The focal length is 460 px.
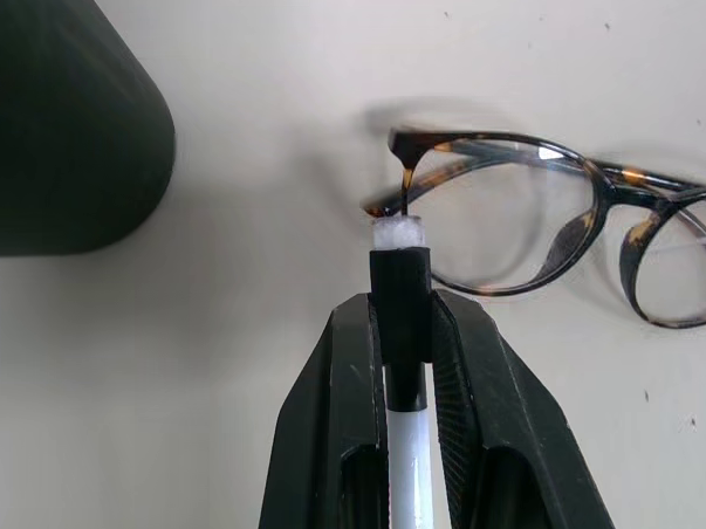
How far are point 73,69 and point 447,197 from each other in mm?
98

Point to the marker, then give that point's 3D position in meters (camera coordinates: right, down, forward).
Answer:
(402,290), at (0.010, 0.006, 0.098)

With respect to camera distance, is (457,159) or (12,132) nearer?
(12,132)

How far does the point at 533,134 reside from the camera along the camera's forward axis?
14.1 centimetres

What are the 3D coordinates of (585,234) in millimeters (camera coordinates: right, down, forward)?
(72, -9, 141)

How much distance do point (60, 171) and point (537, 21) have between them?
0.456ft

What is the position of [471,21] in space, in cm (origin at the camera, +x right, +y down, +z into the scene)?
(3.6, -7.5, 14.1)

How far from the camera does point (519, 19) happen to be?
0.464 ft

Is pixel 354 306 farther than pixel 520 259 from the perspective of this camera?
No

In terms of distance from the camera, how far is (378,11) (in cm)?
13.9

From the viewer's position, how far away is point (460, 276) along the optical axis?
13.9 centimetres

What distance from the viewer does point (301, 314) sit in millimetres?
135

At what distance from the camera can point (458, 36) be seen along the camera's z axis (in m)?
0.140

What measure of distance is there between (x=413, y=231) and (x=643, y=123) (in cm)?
9.4

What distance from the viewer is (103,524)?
0.129 metres

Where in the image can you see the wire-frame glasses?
(534, 231)

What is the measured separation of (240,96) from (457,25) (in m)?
0.069

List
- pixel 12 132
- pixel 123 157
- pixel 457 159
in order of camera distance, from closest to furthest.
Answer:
1. pixel 12 132
2. pixel 123 157
3. pixel 457 159

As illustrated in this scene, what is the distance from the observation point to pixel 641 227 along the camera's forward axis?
0.142 meters
